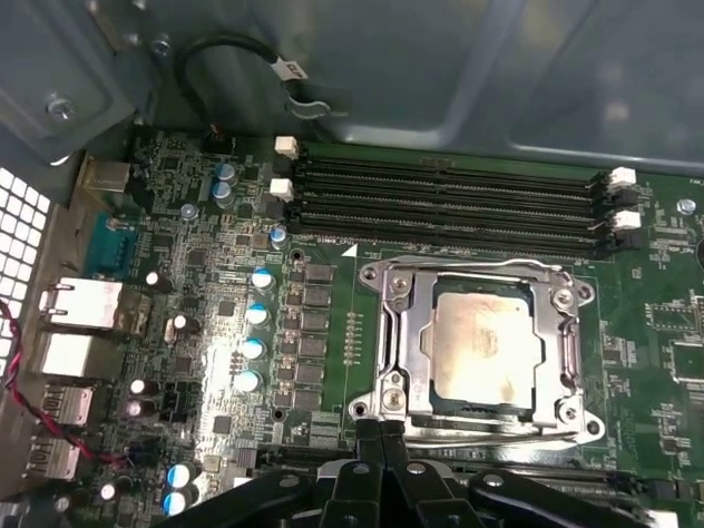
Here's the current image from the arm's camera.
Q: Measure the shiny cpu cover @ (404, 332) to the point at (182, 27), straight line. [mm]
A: Approx. 138 mm.
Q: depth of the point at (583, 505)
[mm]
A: Approx. 94 mm.
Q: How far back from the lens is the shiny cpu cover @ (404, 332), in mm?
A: Approx. 179 mm.
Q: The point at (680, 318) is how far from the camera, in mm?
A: Approx. 191 mm.
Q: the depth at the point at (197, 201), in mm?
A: Approx. 197 mm.
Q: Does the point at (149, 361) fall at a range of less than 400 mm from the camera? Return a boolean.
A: True
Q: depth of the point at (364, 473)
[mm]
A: Approx. 110 mm.
